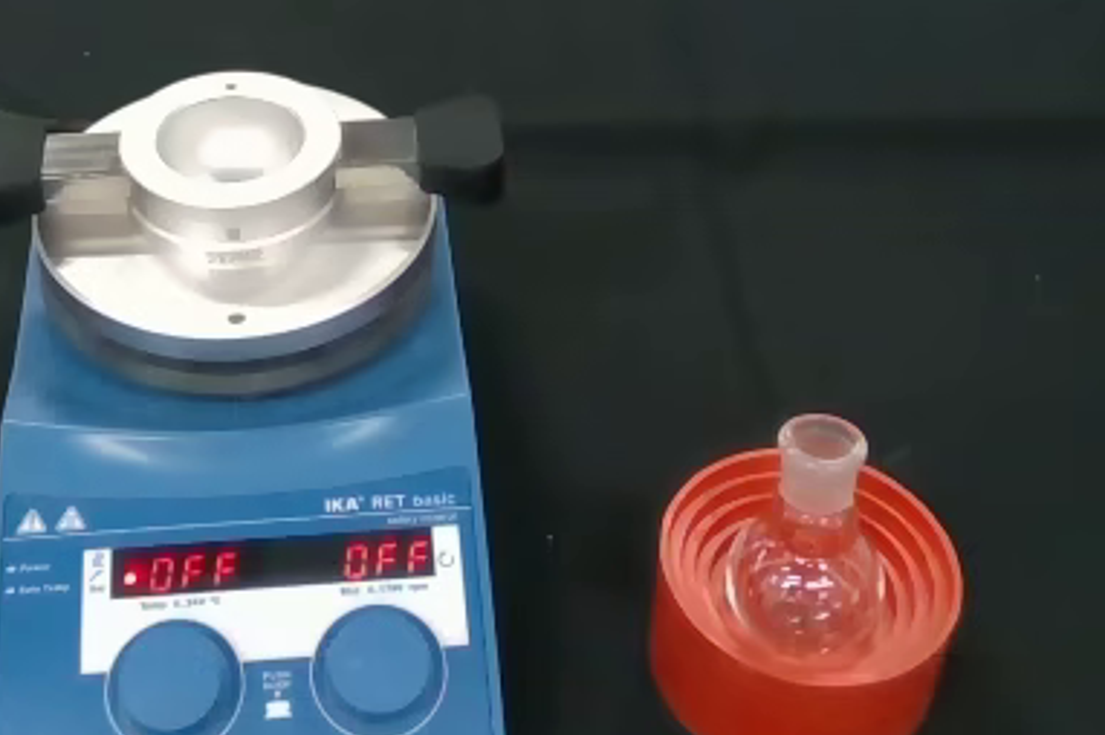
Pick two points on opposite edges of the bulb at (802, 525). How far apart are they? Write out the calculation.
Physical span ≈ 7.5 cm
Edge pixels: (802, 418), (802, 658)
Span in the image = 658 − 418 = 240 px
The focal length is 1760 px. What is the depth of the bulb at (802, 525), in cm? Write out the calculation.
Distance = focal length × physical span ÷ span in the image = 1760 × 7.5 ÷ 240 = 55.0 cm
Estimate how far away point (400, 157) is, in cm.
61.9
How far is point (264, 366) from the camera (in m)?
0.59
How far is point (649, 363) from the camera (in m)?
0.70
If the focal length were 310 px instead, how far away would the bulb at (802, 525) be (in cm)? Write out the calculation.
Distance = focal length × physical span ÷ span in the image = 310 × 7.5 ÷ 240 = 9.7 cm
